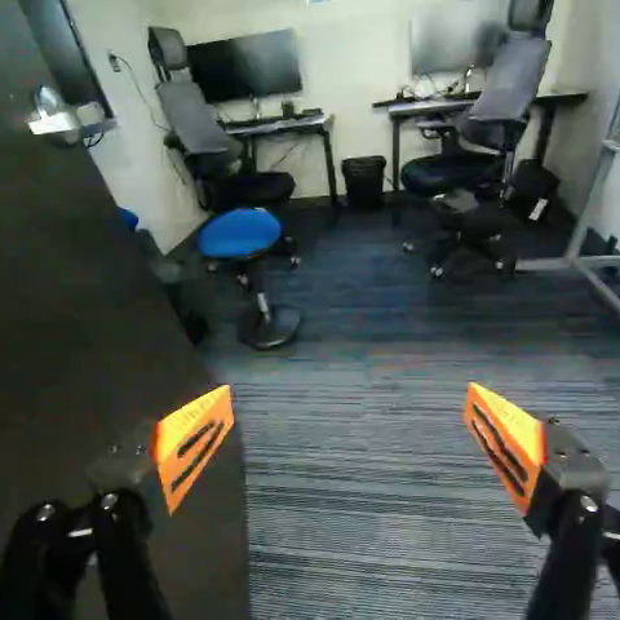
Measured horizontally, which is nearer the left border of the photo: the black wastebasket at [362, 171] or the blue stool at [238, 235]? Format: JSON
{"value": "the blue stool"}
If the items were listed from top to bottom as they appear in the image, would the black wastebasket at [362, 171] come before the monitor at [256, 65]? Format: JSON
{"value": "no"}
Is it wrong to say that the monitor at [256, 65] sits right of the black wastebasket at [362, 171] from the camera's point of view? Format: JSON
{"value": "yes"}
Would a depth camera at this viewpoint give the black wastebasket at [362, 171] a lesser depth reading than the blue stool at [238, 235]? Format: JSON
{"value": "no"}
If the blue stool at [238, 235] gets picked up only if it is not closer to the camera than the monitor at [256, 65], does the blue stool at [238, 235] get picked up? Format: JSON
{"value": "no"}
